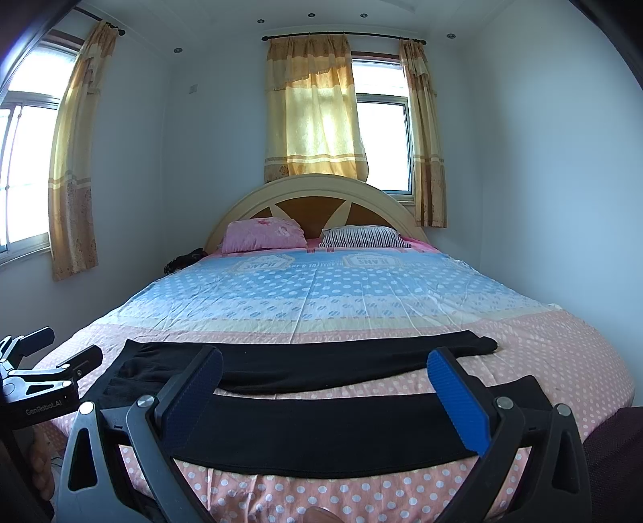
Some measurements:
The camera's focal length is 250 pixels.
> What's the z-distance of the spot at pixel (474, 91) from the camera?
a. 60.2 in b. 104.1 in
a
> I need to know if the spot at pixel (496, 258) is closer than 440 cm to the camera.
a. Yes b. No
a
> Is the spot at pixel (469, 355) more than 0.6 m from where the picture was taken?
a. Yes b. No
b
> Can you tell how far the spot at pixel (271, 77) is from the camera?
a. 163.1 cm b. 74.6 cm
a
